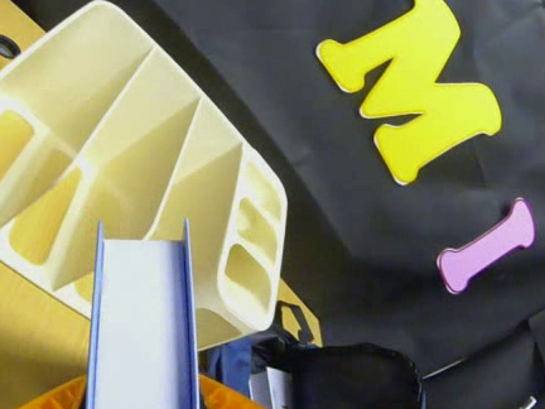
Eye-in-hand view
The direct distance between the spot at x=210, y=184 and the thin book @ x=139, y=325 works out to 329 mm.
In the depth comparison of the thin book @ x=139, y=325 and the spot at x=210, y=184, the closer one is the thin book @ x=139, y=325.
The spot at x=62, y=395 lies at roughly 107 mm from the camera.
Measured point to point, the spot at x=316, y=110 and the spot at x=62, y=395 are 651 mm apart.
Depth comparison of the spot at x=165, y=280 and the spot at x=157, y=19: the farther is the spot at x=157, y=19.
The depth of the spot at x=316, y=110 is 685 mm.
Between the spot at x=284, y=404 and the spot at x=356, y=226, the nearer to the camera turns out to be the spot at x=284, y=404.
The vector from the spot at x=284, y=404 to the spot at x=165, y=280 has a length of 474 mm.
